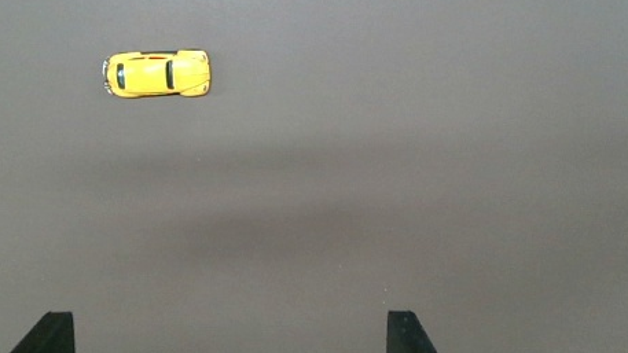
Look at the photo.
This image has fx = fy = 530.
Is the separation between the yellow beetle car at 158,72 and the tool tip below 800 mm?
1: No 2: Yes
2: Yes

